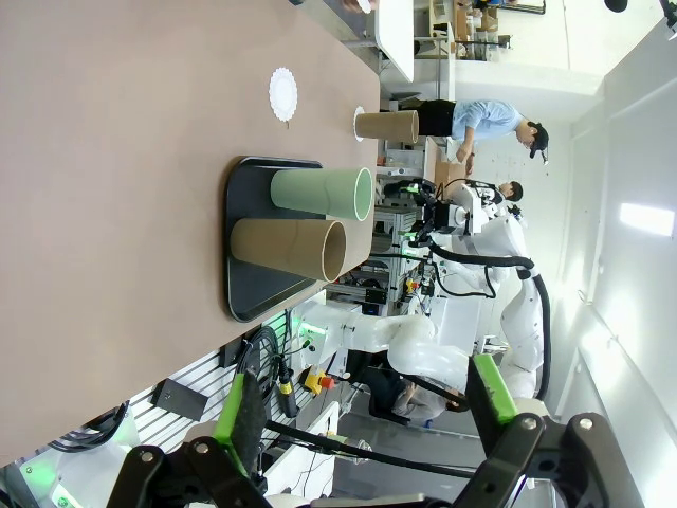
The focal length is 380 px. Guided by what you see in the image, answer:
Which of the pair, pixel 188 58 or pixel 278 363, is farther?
pixel 278 363

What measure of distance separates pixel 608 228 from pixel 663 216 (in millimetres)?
1017

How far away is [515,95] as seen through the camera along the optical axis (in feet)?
12.279

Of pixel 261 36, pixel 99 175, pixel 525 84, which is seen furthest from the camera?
pixel 525 84

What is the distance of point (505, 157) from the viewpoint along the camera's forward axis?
4.553 metres

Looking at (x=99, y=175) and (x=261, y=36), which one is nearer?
(x=99, y=175)

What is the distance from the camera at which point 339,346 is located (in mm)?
1135

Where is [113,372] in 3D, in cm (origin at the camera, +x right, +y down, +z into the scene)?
(-25.8, 13.1, 37.5)

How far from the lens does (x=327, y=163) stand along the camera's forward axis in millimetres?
851

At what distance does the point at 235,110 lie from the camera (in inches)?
20.61

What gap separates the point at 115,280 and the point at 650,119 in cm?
400.5

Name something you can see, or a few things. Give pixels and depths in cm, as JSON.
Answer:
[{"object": "under-cup coaster", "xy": [358, 110], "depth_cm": 98.9}]

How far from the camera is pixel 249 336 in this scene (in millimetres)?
870

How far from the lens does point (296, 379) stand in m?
1.145

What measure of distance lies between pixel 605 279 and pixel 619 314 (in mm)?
510

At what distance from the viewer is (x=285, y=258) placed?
20.20 inches

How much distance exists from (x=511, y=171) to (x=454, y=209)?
14.315 feet

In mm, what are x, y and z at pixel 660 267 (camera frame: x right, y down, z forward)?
(2703, 74, 2382)
